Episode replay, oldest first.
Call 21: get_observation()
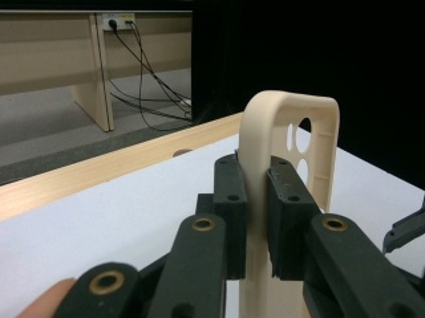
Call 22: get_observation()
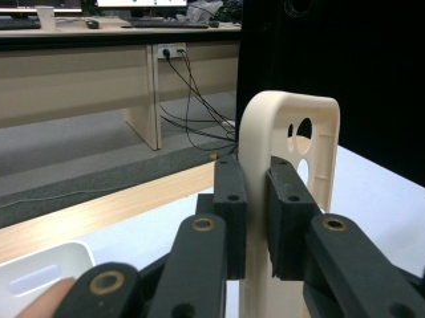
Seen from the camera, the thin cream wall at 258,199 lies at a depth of 4.0 in.
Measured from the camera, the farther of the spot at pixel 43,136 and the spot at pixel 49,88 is the spot at pixel 43,136.
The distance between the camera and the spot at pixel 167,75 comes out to 67.4 in.
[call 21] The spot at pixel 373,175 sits 19.0 in from the camera.
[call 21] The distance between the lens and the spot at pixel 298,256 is 3.2 in.
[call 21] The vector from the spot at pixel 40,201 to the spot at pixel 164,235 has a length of 7.6 in.
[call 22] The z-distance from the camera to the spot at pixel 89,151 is 74.4 in.
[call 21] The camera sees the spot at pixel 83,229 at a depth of 13.8 in.
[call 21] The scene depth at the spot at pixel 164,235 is 13.9 in.
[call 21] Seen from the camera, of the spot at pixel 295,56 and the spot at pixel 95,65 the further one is the spot at pixel 95,65.
